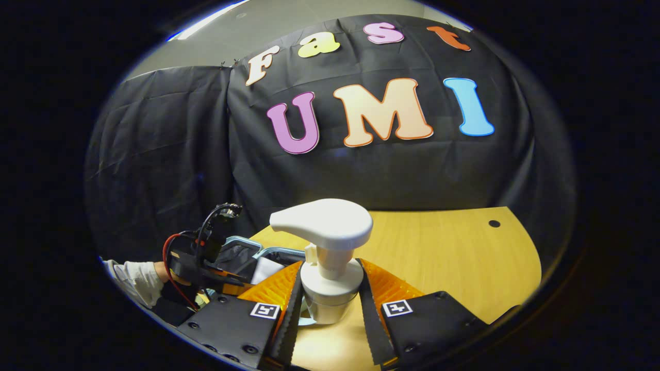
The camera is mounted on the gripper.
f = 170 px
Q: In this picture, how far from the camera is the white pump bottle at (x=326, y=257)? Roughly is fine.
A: 9 cm
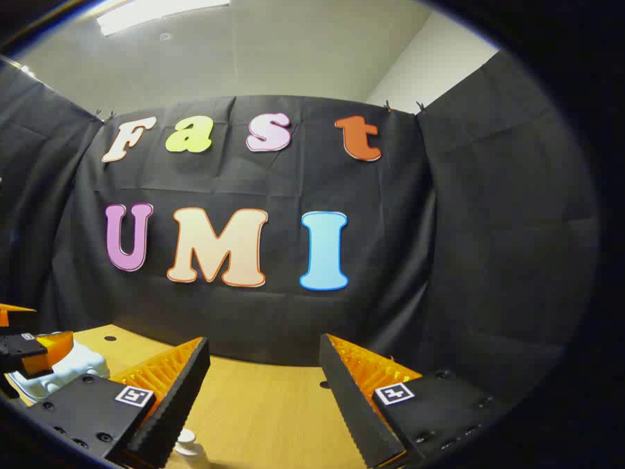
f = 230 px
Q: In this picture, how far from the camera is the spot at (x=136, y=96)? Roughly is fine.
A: 178 cm
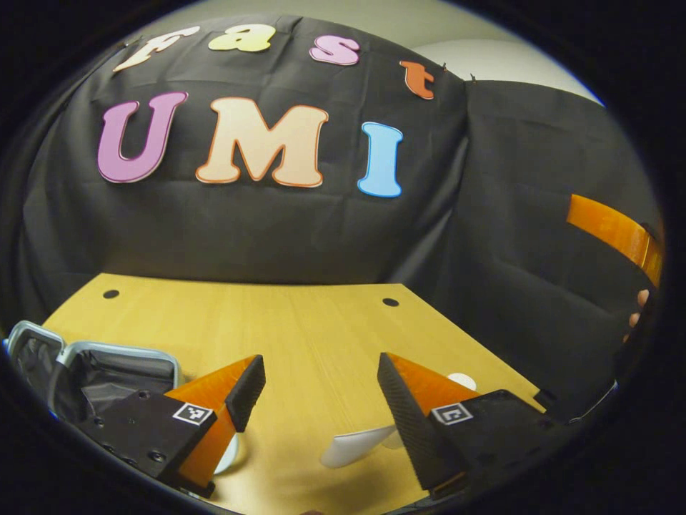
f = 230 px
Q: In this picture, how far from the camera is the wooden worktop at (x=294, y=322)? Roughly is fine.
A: 49 cm
